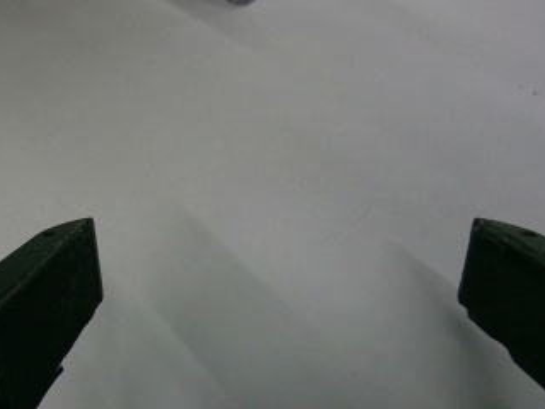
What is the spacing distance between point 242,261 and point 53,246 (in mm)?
58

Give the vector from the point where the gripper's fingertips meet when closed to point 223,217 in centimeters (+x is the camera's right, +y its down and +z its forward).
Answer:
(-1.7, -0.4, 1.2)

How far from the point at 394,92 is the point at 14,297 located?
141mm

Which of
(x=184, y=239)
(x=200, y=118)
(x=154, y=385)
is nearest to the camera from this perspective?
(x=154, y=385)

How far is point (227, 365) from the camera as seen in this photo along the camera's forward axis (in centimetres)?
10.2

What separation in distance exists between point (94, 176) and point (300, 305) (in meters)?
0.09

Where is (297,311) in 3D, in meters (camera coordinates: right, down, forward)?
(0.007, 0.031, 0.109)

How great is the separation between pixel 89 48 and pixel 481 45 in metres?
0.17

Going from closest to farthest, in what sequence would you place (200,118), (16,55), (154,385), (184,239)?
(154,385), (184,239), (200,118), (16,55)

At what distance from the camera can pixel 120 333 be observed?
10.7 centimetres

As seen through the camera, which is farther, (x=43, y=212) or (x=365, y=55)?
(x=365, y=55)

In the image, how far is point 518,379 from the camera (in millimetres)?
100

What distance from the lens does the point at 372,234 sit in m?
0.12

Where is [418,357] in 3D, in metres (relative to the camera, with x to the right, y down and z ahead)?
(0.039, 0.041, 0.103)

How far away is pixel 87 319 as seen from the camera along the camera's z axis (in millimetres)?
81

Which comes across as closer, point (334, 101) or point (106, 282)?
point (106, 282)

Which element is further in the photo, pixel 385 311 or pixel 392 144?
pixel 392 144

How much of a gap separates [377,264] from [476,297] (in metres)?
0.03

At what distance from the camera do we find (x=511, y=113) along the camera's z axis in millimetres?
142

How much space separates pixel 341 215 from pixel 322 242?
0.01 m

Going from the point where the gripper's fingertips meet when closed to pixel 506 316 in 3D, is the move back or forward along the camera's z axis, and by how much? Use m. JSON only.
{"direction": "back", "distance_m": 0.036}

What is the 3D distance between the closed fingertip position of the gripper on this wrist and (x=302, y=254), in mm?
13

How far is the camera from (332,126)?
0.466 feet

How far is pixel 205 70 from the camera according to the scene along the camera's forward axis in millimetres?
159

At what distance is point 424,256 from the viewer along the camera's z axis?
0.12 meters

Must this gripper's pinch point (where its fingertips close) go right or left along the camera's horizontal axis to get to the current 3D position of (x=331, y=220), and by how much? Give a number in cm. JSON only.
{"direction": "right", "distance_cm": 1.9}

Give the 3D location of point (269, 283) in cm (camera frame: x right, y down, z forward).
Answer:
(-0.1, 2.4, 11.3)
